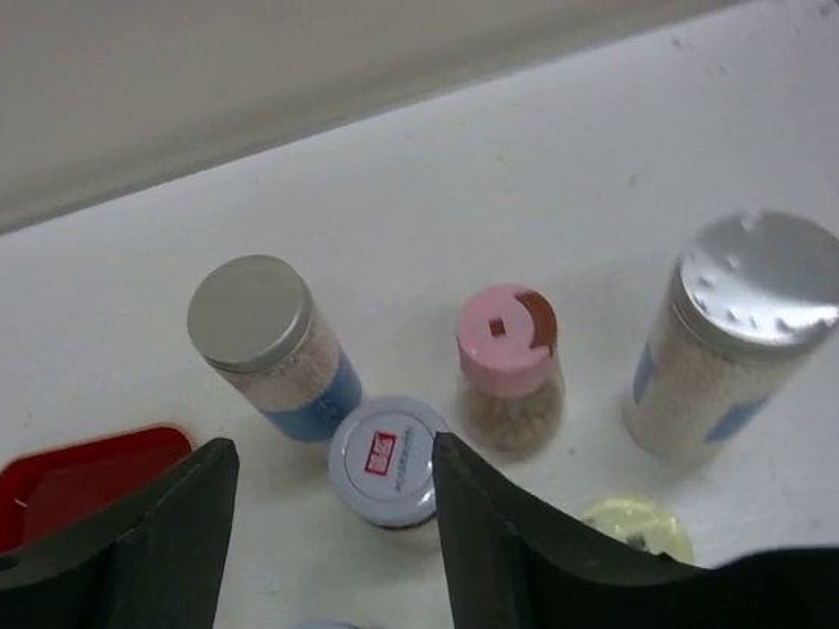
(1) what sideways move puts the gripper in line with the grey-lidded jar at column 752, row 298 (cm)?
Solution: It's 15.1 cm to the right.
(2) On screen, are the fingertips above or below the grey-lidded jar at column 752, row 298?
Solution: The fingertips appear below the grey-lidded jar at column 752, row 298 in the picture.
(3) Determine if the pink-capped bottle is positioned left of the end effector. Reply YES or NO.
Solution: NO
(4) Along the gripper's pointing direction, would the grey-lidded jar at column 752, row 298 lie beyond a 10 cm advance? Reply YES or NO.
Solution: NO
